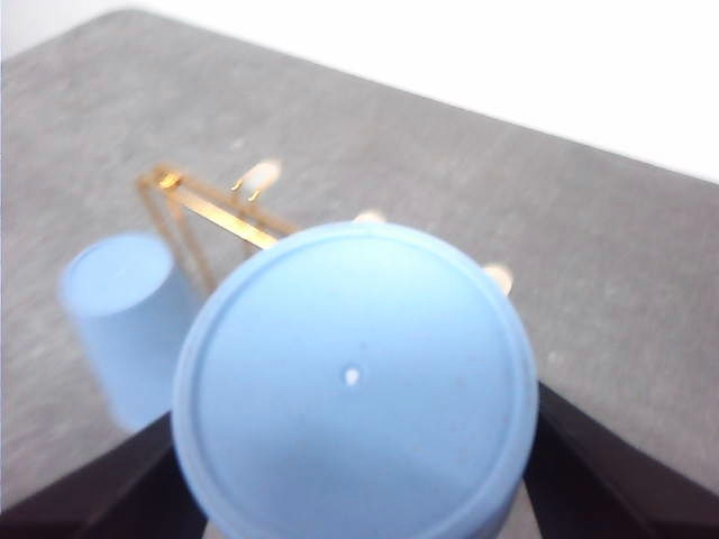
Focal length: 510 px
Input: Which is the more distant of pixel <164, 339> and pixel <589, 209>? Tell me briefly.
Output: pixel <589, 209>
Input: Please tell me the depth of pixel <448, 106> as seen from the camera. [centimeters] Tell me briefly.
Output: 60.8 cm or so.
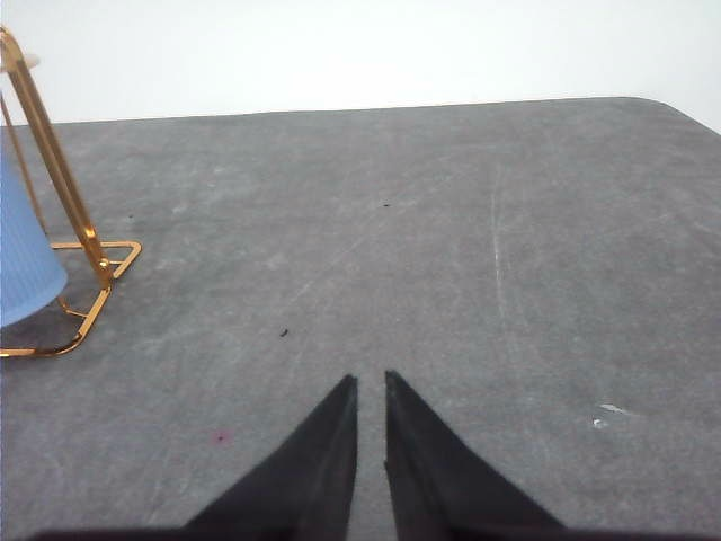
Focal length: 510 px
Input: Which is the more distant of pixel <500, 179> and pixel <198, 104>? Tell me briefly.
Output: pixel <198, 104>
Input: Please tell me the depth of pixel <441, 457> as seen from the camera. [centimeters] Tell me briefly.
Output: 8.5 cm or so.
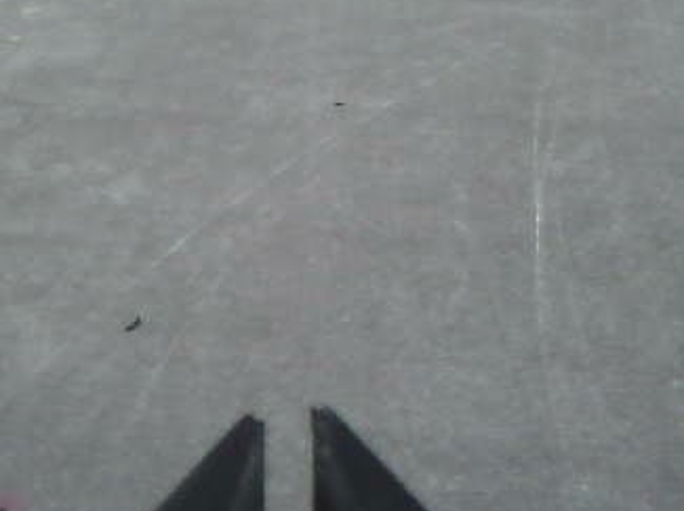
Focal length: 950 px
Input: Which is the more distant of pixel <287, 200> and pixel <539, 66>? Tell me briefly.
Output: pixel <539, 66>
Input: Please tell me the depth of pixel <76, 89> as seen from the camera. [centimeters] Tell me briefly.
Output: 43.4 cm or so.
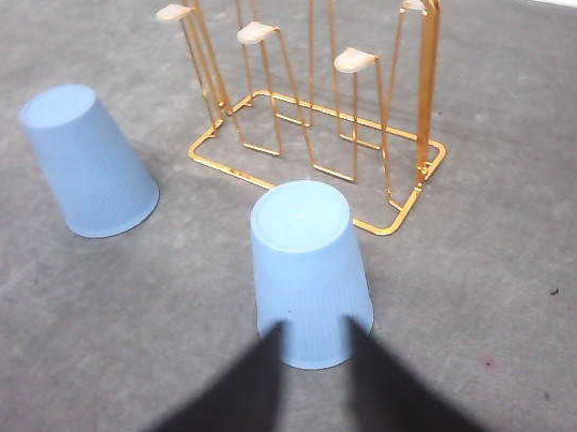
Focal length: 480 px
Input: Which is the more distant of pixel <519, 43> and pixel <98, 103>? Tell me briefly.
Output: pixel <519, 43>
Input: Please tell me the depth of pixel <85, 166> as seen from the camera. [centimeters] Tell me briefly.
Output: 37.8 cm or so.
